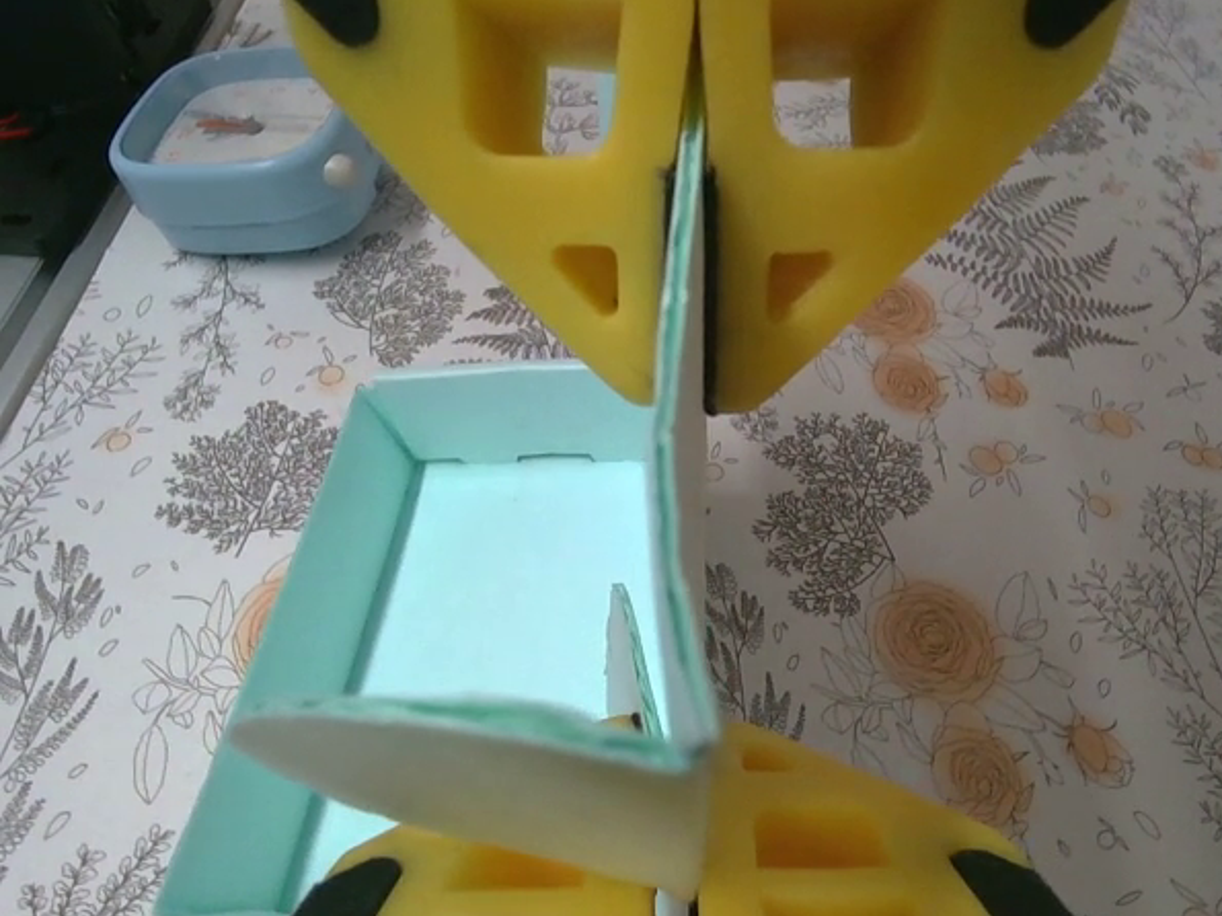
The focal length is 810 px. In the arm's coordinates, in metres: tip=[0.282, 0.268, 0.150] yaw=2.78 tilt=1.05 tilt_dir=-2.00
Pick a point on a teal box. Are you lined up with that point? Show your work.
Teal box: pixel (489, 594)
Spot straight below the gripper: (610, 900)
Offset right in the image ≈ -0.038 m
Offset up in the image ≈ 0.081 m
Image right, in the arm's axes = (cos(yaw), sin(yaw)) = (cos(2.78), sin(2.78)) = (-0.935, 0.354)
Image up, in the arm's axes = (-sin(yaw), cos(yaw)) = (-0.354, -0.935)
Move = offset right · image right + offset up · image up = -0.038 · (-0.935, 0.354) + 0.081 · (-0.354, -0.935) = (0.007, -0.089) m
Target = tip + move = (0.282, 0.268) + (0.007, -0.089) = (0.289, 0.179) m
Distance to move = √(0.007² + (-0.089)²) = 0.089 m
Lined up (within 0.02 m)? 0.089 ≥ 0.02, so no
